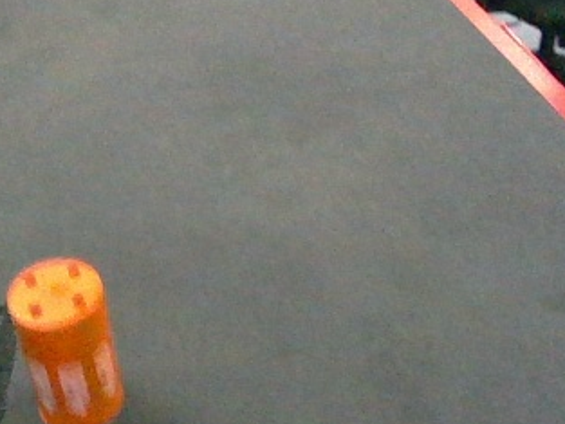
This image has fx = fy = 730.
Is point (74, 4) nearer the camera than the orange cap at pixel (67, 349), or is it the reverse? The orange cap at pixel (67, 349) is closest.
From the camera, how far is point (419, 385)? 401 mm or so.
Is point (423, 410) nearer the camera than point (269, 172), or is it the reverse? The nearer one is point (423, 410).
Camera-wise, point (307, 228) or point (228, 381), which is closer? Should be point (228, 381).
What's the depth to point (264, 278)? About 470 mm.
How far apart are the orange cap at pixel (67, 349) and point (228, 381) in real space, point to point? Estimated: 102 mm.
